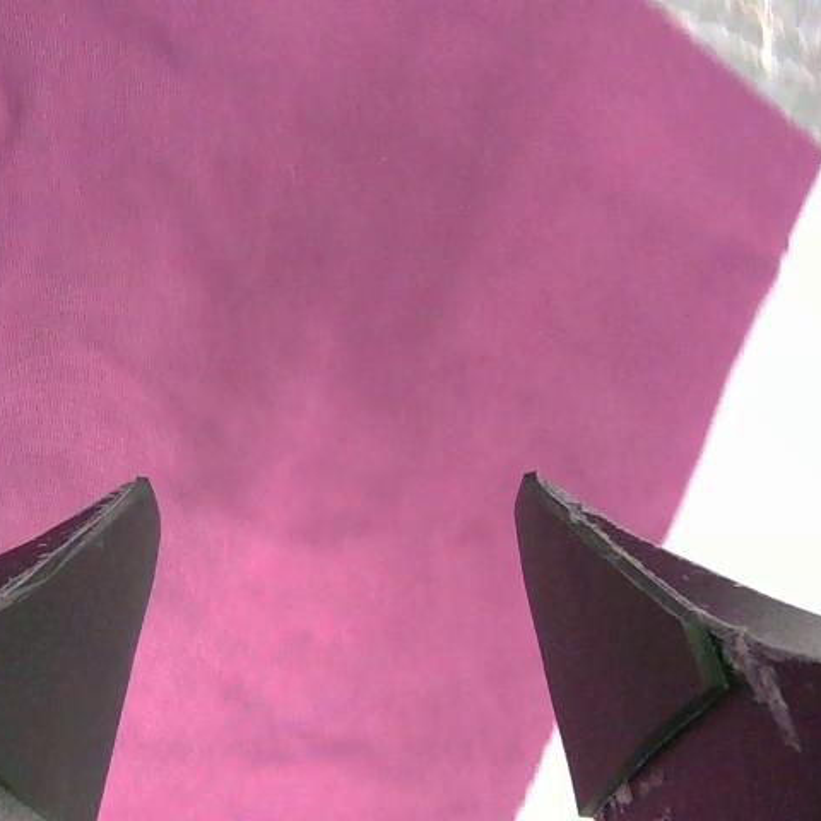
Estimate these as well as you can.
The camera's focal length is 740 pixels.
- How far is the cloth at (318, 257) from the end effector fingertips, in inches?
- 3.1 inches
